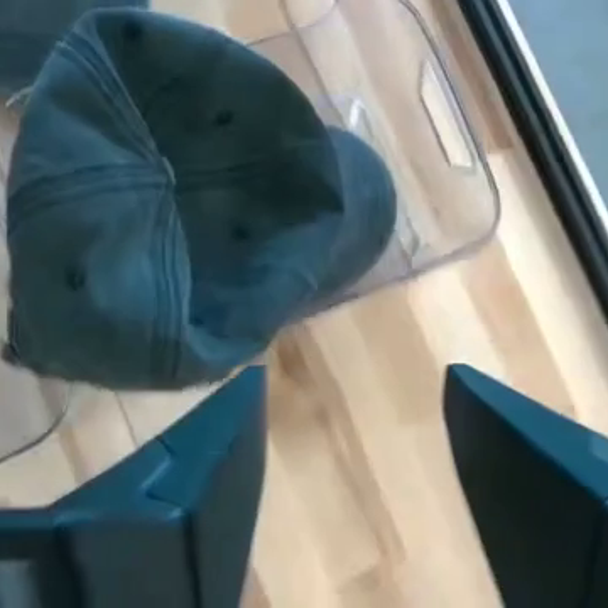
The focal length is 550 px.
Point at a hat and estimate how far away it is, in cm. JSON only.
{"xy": [203, 205], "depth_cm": 25.2}
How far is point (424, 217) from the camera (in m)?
0.418
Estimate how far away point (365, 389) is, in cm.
39.7
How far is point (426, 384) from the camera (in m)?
0.403
